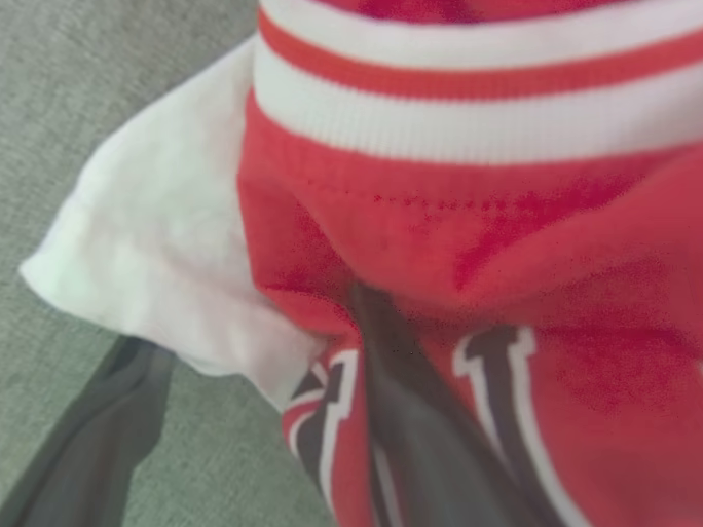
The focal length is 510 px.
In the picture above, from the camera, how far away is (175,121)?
0.262 feet

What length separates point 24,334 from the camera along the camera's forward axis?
0.085 metres

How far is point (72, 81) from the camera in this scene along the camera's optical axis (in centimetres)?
7.7

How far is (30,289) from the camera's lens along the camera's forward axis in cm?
8.3

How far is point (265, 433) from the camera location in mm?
93

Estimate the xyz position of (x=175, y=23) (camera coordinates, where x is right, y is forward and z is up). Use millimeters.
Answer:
(-28, 77, 39)

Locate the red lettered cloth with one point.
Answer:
(611, 250)

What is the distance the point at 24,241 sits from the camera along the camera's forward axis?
0.082 m

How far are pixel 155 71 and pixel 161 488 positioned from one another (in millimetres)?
77

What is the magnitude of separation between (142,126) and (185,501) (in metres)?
0.071

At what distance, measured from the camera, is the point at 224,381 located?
90 mm

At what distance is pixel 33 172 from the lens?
79mm

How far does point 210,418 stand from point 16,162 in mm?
57

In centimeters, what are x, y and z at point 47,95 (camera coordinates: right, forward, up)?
(-5.0, 7.7, 2.8)
